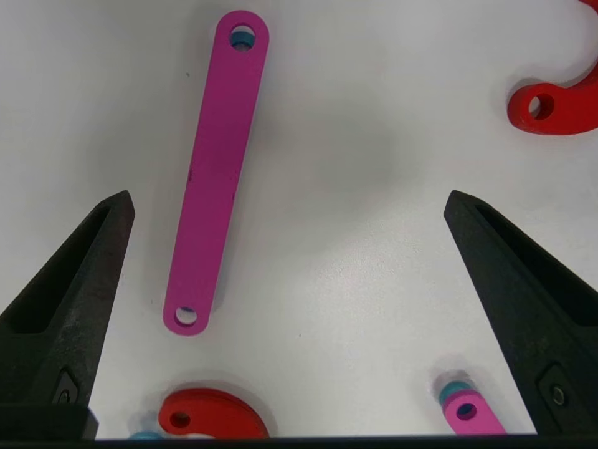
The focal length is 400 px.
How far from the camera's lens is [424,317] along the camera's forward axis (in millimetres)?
192

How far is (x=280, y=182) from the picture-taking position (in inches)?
6.71

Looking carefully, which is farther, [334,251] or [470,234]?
[334,251]

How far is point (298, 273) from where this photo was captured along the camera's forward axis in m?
0.181

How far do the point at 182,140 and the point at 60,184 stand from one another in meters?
0.056

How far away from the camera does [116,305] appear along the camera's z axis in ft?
0.578

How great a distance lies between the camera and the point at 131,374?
185 mm

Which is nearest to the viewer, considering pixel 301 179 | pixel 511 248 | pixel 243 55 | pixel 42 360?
pixel 42 360

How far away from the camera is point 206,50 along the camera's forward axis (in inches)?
6.12

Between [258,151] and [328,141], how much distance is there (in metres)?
0.029

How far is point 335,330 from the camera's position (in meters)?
0.189

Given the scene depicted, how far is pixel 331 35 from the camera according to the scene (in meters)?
0.159

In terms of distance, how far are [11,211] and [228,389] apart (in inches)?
5.02

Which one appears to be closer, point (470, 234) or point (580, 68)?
point (470, 234)

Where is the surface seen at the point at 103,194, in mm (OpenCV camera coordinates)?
(-84, -13, 164)

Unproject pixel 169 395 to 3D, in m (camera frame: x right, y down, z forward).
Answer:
(-0.062, 0.082, 0.187)

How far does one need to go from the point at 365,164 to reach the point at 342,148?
0.039 feet

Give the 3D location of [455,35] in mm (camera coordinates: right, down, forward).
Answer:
(61, -75, 164)

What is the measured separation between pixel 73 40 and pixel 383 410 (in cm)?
21.5

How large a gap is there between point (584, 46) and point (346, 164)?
10.5 centimetres

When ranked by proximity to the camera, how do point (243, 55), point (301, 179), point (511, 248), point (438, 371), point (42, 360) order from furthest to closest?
1. point (438, 371)
2. point (301, 179)
3. point (243, 55)
4. point (511, 248)
5. point (42, 360)

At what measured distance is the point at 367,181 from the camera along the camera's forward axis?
17.4 centimetres

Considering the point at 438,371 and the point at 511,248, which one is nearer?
the point at 511,248
